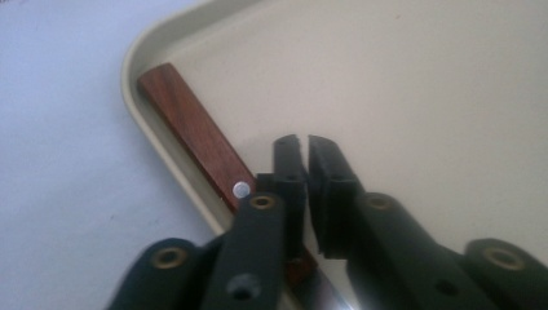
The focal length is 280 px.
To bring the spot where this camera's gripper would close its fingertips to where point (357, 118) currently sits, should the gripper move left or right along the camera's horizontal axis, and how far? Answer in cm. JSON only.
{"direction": "right", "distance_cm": 2.9}

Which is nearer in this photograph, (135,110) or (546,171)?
(135,110)

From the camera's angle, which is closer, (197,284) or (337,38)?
(197,284)

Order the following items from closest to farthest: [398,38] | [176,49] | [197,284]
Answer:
1. [197,284]
2. [176,49]
3. [398,38]

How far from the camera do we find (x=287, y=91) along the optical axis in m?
0.132

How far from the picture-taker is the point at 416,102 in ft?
0.459

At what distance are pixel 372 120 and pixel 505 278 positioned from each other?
9.0 centimetres

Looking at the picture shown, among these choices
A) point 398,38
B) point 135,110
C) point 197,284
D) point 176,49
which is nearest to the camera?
point 197,284

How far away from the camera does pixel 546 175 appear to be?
0.136 meters

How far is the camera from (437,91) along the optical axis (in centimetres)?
14.4

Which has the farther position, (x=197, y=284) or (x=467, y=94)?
(x=467, y=94)

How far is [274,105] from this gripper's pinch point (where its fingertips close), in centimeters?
3.1

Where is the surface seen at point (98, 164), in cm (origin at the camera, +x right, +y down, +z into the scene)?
(-6.9, 0.4, 11.0)

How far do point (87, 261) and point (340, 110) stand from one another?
0.390ft

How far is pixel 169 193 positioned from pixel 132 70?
0.052 m

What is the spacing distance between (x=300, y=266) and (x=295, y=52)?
0.332ft

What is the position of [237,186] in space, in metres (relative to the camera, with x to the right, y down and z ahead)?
(-0.013, 0.011, 0.100)

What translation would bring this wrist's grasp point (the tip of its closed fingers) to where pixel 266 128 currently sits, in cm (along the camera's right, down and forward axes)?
(-1.3, -1.4, 1.3)

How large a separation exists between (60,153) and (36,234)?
3.1 cm

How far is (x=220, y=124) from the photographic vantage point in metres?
0.122

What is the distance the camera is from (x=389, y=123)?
13.4cm

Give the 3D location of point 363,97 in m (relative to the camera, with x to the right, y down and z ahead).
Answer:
(0.044, -0.028, 0.137)

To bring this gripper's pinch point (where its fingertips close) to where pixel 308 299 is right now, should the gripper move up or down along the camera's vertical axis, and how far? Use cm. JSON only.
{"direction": "down", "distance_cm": 4.0}

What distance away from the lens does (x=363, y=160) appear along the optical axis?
0.412ft

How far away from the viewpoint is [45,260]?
9.7 centimetres

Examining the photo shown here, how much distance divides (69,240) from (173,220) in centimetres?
3.6

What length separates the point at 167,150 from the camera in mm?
104
